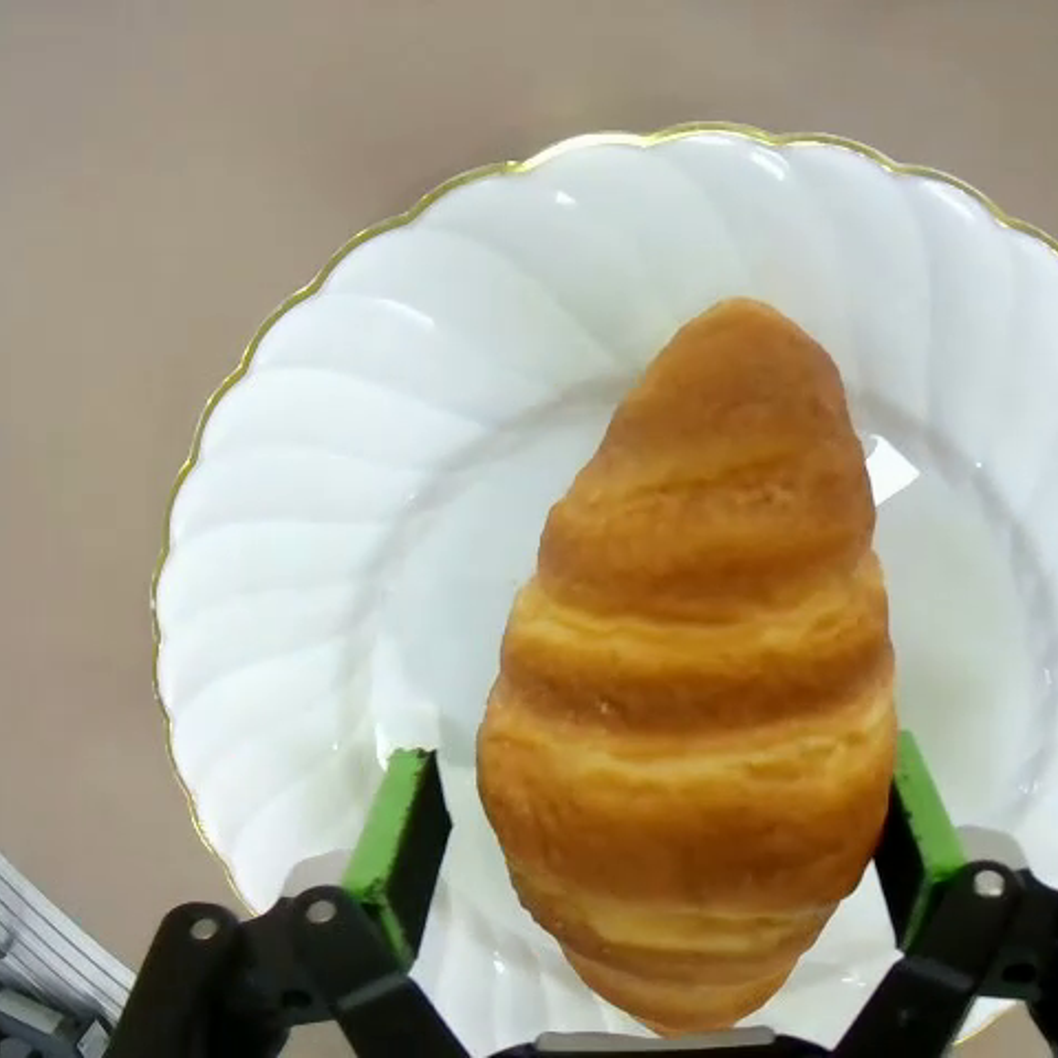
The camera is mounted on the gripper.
Does the golden-brown croissant have a width smaller than 0.026 m?
[1] Yes [2] No
Answer:
2
As the frame is displayed, does the golden-brown croissant sit down or up from the round white plate at <344, 439>?
[1] down [2] up
Answer:
1
Toward the golden-brown croissant: must the round white plate at <344, 439> shift left or right in the frame?
[1] right [2] left
Answer:
1
